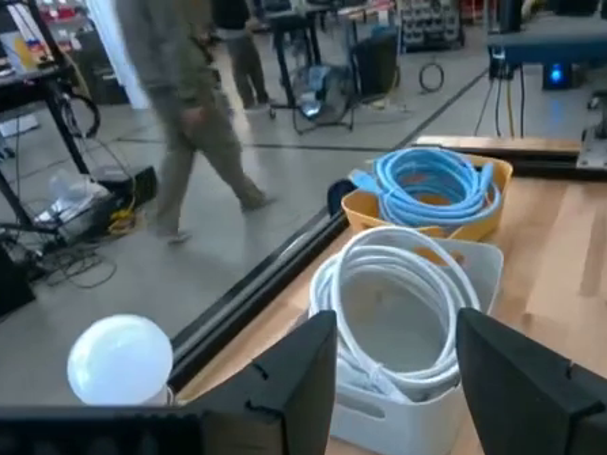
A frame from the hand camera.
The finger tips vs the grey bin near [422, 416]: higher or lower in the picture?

higher

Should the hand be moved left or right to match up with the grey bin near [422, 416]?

right

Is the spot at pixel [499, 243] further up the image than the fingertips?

yes

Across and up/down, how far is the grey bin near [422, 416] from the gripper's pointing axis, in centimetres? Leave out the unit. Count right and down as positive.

[3.2, 14.0]

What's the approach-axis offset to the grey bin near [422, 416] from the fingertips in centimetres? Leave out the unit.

12.9

